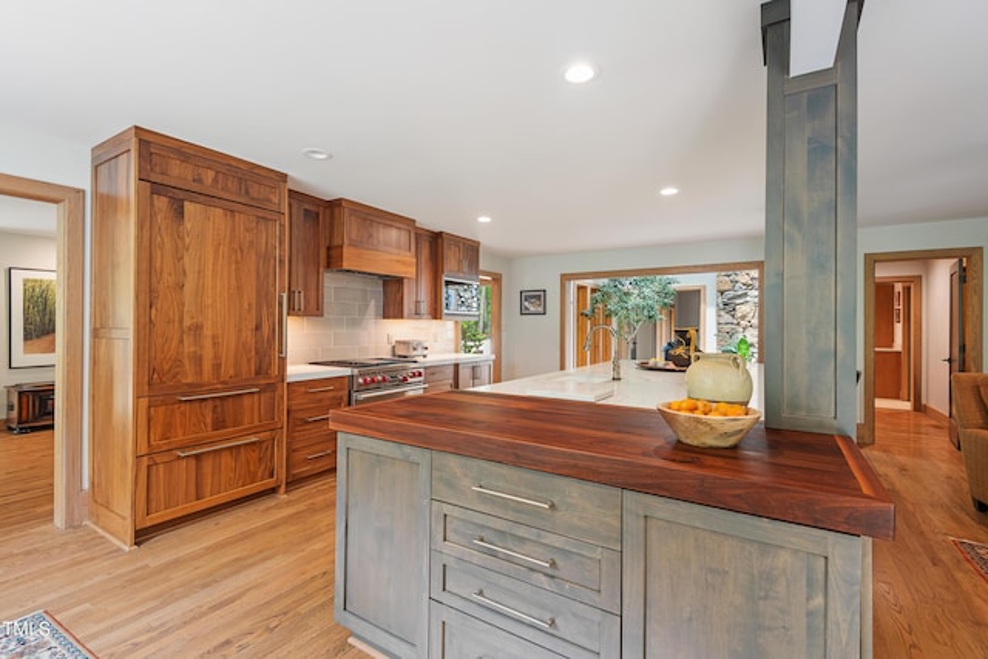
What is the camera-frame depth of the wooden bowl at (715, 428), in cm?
122.9
